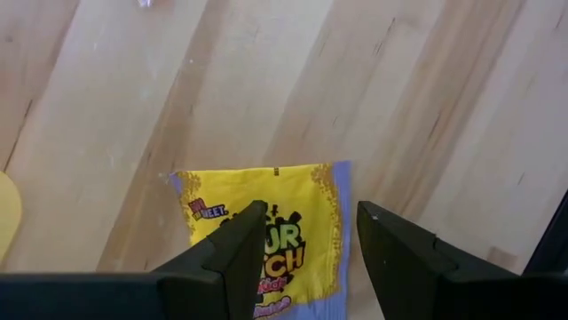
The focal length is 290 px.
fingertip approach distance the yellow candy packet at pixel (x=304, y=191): 1.3 centimeters
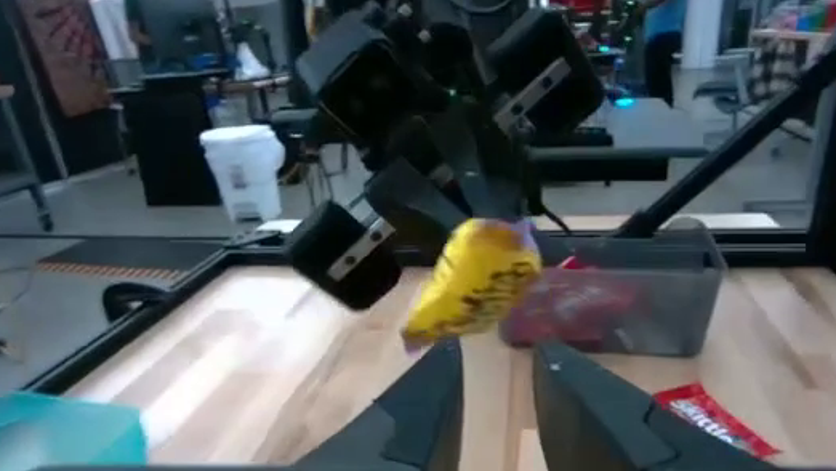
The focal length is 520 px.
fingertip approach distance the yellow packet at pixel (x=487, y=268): 4.0 centimeters
